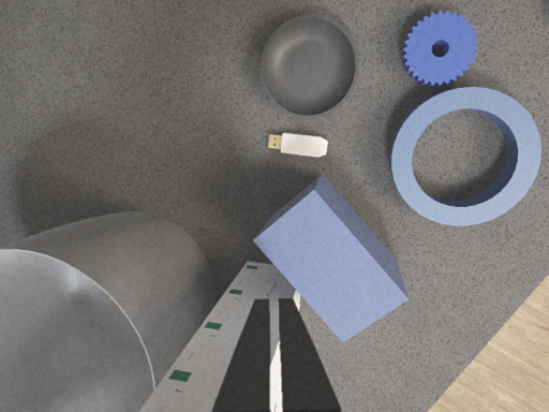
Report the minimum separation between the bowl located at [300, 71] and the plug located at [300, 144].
1.6 centimetres

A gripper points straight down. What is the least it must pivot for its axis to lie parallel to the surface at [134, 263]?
1°

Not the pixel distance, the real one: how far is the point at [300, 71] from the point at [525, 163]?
18.9 centimetres

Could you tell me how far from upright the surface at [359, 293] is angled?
90°

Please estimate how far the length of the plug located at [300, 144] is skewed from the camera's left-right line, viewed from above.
6°

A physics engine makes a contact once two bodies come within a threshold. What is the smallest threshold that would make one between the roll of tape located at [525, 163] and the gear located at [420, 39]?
0.5 centimetres

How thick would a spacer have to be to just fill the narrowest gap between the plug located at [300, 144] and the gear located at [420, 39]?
8.2 centimetres

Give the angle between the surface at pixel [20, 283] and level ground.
87°

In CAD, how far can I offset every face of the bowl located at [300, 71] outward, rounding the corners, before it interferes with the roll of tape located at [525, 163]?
4.7 centimetres

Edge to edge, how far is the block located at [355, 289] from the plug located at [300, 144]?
1.6 centimetres

